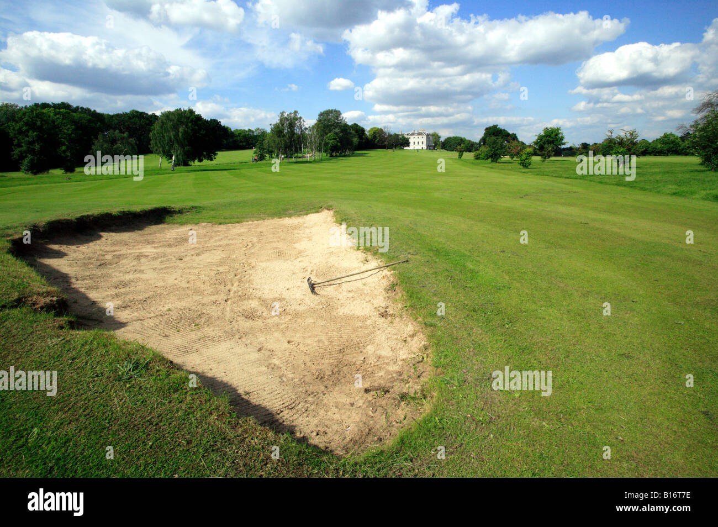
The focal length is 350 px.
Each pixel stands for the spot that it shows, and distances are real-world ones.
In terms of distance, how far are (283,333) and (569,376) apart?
6480mm

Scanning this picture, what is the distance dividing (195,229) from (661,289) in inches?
724

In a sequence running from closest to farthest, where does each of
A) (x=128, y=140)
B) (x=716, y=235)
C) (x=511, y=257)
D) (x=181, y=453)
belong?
(x=181, y=453) < (x=511, y=257) < (x=716, y=235) < (x=128, y=140)

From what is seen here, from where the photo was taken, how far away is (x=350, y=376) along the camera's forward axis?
748 centimetres

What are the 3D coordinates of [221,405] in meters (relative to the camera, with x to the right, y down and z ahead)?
(-2.18, 2.25, 5.47)

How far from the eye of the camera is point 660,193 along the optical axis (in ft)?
108

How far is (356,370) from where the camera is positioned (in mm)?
7680

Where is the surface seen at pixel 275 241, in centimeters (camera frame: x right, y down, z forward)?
(-375, -98, 1545)

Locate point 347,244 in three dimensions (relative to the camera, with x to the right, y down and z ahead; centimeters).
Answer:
(-48, -78, 1407)

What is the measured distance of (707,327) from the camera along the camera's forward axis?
8086mm

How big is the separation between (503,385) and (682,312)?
6133 mm

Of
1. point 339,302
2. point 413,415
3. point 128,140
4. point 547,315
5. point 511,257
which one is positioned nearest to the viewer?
point 413,415

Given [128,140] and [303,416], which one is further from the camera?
[128,140]

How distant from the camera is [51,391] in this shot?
5.23m

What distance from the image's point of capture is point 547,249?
13.6m

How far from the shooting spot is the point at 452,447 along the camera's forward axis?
199 inches

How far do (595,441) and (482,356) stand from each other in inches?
92.5

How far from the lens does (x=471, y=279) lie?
10.6m

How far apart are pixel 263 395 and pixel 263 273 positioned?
634cm

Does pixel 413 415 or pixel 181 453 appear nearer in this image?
pixel 181 453

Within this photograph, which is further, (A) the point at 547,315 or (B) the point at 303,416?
(A) the point at 547,315

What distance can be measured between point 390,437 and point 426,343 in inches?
104

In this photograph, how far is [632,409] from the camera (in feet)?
18.6
